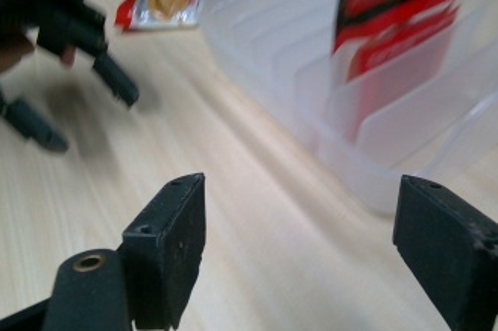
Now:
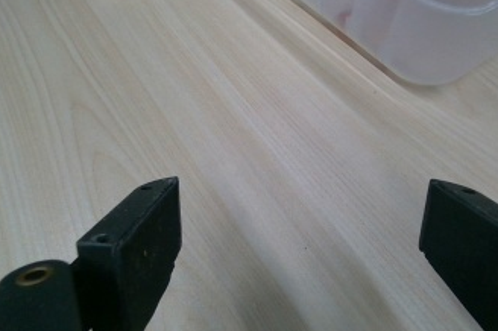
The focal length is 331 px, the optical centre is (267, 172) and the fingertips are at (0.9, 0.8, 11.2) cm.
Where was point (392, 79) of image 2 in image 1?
[358, 205]
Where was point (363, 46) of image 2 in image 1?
[333, 170]
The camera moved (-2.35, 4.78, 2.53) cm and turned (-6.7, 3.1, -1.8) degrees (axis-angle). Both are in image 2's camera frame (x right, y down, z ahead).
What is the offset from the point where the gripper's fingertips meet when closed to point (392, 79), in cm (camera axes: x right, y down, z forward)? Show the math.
Same point in image 1: (358, 205)
Lens distortion: small
Corrected for the turn = (358, 205) rotated by (6.7, -3.1, 1.8) degrees = (338, 169)
Shift in y = 169 - 79 = 90 px
Pixels from centre = 169 - 172 = -3 px
Depth = (focal length * move down - pixels from centre * move ahead) / shift = (331 * 4.78 - (-3) * 2.53) / 90 = (1582.18 - (-7.59)) / 90 = 1589.77 / 90 = 17.7 cm
Right of the camera = (x - centre x) * depth / focal length = (392 - 267) * 17.7 / 331 = 6.7 cm
Down from the camera = (y - centre y) * depth / focal length = (79 - 172) * 17.7 / 331 = -5.0 cm
Offset = (right, down, depth) - fingertips = (6.7, -5.0, 17.7) - (0.9, 0.8, 11.2) = (5.8, -5.8, 6.5) cm
Would the fingertips close on that exact spot? no
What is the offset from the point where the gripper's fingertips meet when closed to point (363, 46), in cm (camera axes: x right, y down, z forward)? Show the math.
Same point in image 1: (333, 170)
Lens distortion: small
Corrected for the turn = (333, 170) rotated by (6.7, -3.1, 1.8) degrees = (316, 133)
Shift in y = 133 - 46 = 87 px
Pixels from centre = 133 - 172 = -39 px
Depth = (focal length * move down - pixels from centre * move ahead) / shift = (331 * 4.78 - (-39) * 2.53) / 87 = (1582.18 - (-98.67)) / 87 = 1680.85 / 87 = 19.3 cm
Right of the camera = (x - centre x) * depth / focal length = (363 - 267) * 19.3 / 331 = 5.6 cm
Down from the camera = (y - centre y) * depth / focal length = (46 - 172) * 19.3 / 331 = -7.3 cm
Offset = (right, down, depth) - fingertips = (5.6, -7.3, 19.3) - (0.9, 0.8, 11.2) = (4.7, -8.1, 8.1) cm
Would the fingertips close on that exact spot? no
